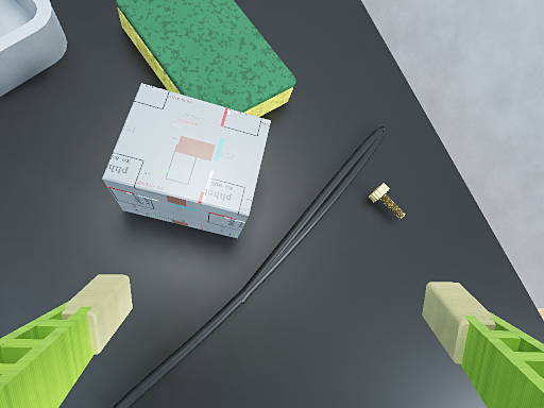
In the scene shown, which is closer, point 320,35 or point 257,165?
point 257,165

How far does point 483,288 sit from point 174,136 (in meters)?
0.23

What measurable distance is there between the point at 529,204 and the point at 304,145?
0.54 metres

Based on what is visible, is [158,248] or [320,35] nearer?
[158,248]

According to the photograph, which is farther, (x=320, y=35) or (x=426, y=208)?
(x=320, y=35)

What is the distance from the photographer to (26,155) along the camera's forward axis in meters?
0.21

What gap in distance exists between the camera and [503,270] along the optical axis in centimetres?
24.9

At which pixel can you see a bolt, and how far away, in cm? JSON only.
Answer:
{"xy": [386, 200], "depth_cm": 23.7}

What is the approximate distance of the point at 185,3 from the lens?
0.24 metres

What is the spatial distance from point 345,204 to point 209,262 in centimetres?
10.0

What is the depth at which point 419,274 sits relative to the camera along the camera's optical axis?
235 mm

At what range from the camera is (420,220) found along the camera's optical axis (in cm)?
24.9

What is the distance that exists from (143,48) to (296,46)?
4.60 inches

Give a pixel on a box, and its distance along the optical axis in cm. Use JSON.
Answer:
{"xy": [187, 162], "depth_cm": 17.2}

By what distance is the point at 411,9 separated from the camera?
68.2 cm

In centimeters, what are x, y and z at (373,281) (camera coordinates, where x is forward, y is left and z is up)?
(22.7, -6.6, -5.0)

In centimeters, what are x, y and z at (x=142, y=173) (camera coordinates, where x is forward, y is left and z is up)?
(16.5, 6.2, 1.4)

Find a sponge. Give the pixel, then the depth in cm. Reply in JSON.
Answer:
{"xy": [208, 52], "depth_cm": 22.7}

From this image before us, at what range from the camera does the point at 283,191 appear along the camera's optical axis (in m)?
0.23

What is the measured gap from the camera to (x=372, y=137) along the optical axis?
25.5cm
